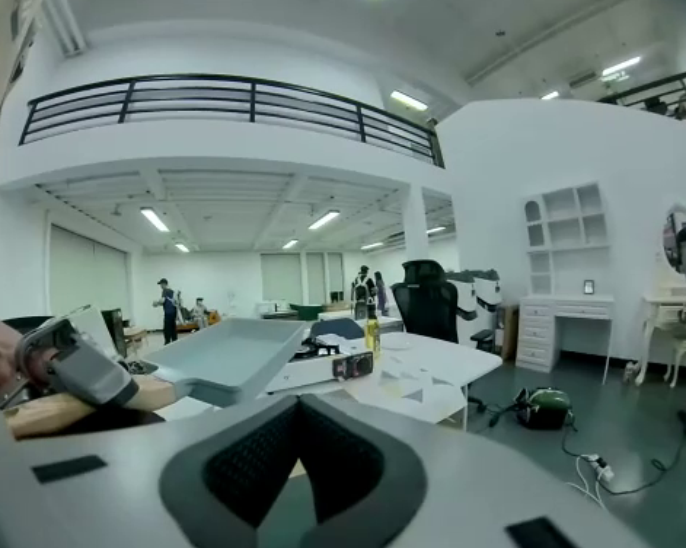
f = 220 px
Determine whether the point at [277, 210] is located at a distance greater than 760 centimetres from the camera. no
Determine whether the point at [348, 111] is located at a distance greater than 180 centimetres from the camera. yes
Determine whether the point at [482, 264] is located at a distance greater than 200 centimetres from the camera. yes
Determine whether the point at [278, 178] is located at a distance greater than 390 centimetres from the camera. no
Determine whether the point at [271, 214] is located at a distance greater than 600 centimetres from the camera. no
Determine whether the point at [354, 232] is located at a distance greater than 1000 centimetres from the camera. no
